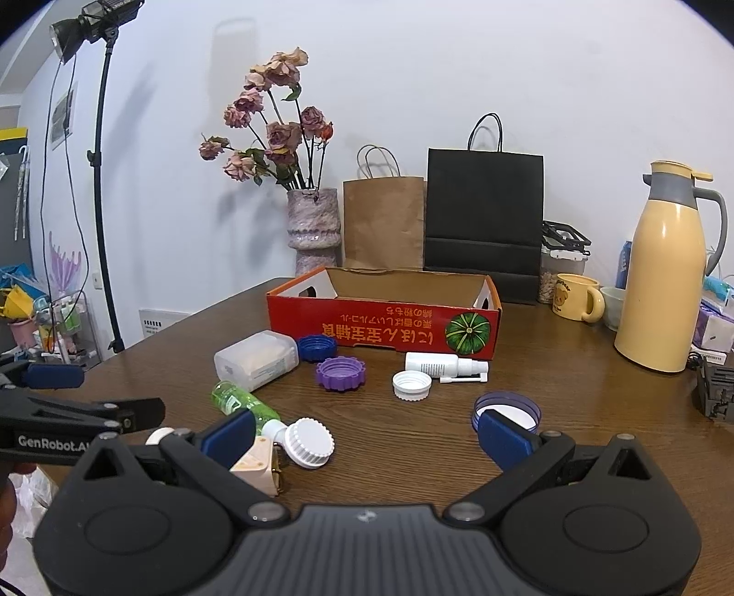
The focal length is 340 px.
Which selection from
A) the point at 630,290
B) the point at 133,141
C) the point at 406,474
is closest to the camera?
the point at 406,474

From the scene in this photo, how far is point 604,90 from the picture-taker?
0.535 metres

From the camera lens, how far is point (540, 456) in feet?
0.244

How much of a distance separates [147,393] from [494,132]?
870mm

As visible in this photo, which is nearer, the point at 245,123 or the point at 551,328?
the point at 551,328

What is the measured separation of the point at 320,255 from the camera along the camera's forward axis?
2.692ft

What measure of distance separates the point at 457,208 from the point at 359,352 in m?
0.413

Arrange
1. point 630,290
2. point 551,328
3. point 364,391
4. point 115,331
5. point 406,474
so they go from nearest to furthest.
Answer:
point 406,474 → point 364,391 → point 630,290 → point 551,328 → point 115,331

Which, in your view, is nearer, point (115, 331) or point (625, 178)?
point (625, 178)

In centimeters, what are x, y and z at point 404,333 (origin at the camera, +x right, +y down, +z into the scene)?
(4.8, 0.2, 45.5)

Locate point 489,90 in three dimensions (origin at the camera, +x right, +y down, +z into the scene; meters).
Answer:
(0.296, -0.589, 0.641)

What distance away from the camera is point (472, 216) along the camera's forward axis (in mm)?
675

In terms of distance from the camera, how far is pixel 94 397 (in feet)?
1.101

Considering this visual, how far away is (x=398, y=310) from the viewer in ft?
1.456

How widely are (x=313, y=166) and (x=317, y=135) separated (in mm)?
191

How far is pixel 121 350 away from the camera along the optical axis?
85.0 centimetres

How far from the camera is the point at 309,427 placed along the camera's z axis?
26.7 centimetres

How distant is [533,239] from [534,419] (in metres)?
0.478

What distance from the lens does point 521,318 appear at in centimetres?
60.2

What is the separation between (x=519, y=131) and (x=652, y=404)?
0.674 metres

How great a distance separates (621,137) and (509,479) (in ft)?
3.094

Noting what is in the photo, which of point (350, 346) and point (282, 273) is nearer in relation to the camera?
point (350, 346)

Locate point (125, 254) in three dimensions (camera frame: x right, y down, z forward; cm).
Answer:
(-105.5, -33.4, 118.0)
